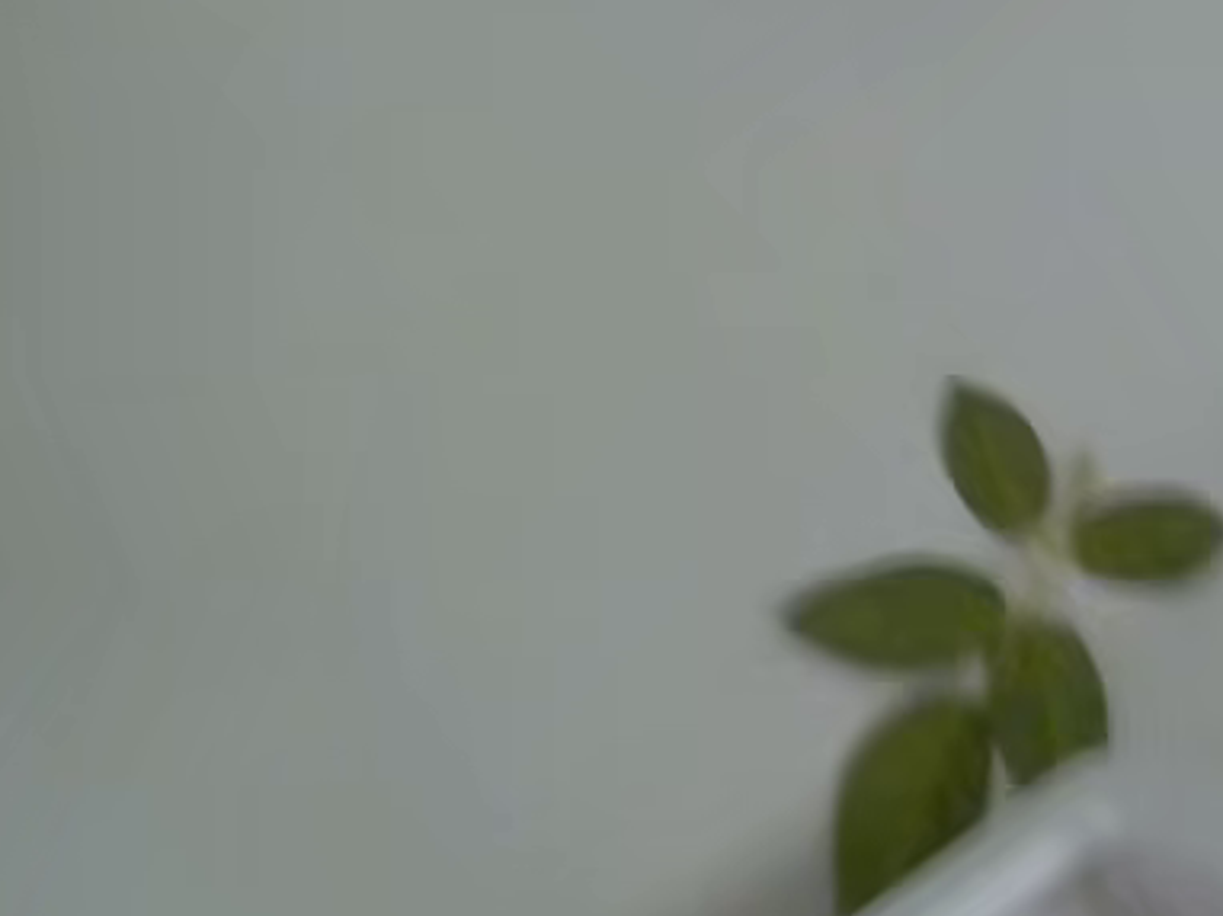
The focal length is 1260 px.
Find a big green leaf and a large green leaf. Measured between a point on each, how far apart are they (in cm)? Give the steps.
Big green leaf: pixel (990, 456), depth ≈ 35.5 cm
Large green leaf: pixel (1141, 533), depth ≈ 35.5 cm
Offset in the image plane ≈ 4.8 cm
Depth offset = 35.5 − 35.5 = 0.0 cm
Straight-line distance = √(offset in the image plane² + depth offset²) = √(4.8² + 0.0²) = 4.8 cm
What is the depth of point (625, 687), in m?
0.355
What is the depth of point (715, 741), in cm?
35.5
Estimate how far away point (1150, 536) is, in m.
0.355
